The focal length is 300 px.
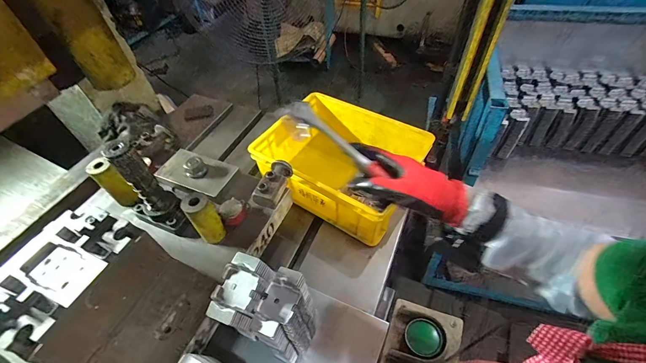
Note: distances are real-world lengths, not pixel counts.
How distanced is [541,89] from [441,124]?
0.637 metres

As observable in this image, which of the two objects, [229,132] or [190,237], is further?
[229,132]

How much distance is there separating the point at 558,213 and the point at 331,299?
0.923m

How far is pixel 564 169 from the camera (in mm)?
1100

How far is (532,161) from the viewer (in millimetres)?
1129

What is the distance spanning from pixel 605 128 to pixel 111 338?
1.522m

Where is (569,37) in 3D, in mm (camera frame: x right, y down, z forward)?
(1014, -594, 1239)

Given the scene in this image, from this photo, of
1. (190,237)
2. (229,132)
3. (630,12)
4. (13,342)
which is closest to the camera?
(13,342)

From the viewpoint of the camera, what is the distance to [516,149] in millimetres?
1200

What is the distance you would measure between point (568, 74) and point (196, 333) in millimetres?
1584

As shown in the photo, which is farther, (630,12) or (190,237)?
(630,12)

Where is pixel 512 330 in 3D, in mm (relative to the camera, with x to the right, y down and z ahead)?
(348, 275, 553)

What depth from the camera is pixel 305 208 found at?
70.9 centimetres

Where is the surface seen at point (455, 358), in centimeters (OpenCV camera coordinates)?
(26.4, 35.5, 60.1)

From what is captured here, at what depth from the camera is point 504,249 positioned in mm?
374

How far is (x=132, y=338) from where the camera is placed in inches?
16.63

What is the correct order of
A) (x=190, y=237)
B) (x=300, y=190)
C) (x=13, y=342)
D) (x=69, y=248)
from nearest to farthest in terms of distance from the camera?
(x=13, y=342) < (x=69, y=248) < (x=190, y=237) < (x=300, y=190)

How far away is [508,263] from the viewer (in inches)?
14.92

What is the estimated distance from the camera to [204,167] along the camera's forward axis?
1.940 feet

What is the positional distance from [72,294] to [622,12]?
1708 mm

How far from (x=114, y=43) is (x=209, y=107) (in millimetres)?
799

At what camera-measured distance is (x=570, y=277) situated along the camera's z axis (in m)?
0.356

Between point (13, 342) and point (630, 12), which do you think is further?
point (630, 12)
